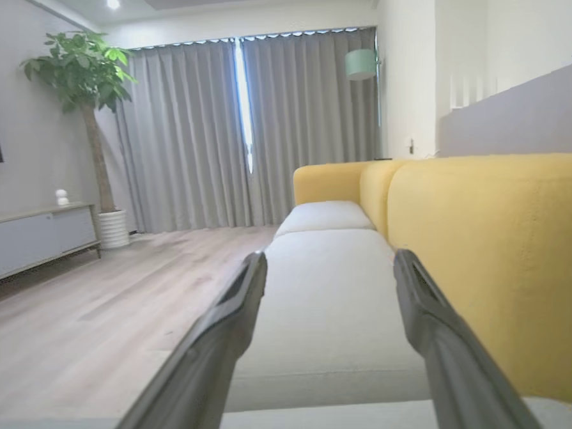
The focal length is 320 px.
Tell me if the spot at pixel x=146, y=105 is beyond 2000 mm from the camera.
Yes

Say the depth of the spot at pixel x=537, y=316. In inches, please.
17.2 in

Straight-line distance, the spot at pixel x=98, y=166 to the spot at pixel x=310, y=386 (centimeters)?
334.8 cm

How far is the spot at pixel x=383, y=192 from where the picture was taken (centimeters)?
161.4 cm

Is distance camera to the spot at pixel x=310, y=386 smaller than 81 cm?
Yes

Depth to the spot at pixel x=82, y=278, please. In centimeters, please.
241.0 cm

